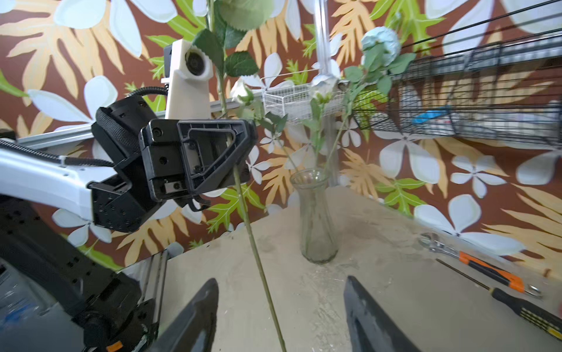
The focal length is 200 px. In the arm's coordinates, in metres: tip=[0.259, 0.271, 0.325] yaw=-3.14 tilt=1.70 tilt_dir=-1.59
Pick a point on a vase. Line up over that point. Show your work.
Vase: pixel (319, 241)
Spot straight below the gripper: below the image
Error right in the image ≈ 0.057 m
Error up in the image ≈ 0.341 m
Image right, in the arm's axes = (cos(yaw), sin(yaw)) = (cos(-3.14), sin(-3.14)) = (-1.000, -0.002)
Image up, in the arm's axes = (-sin(yaw), cos(yaw)) = (0.002, -1.000)
Move = error right × image right + error up × image up = 0.057 × (-1.000, -0.002) + 0.341 × (0.002, -1.000) = (-0.056, -0.341) m
Target = tip + move = (0.259, 0.271) + (-0.056, -0.341) = (0.203, -0.070) m
Length of the move = √((-0.056)² + (-0.341)²) = 0.346 m
Lined up before the move (within 0.02 m)? 0.346 ≥ 0.02, so no
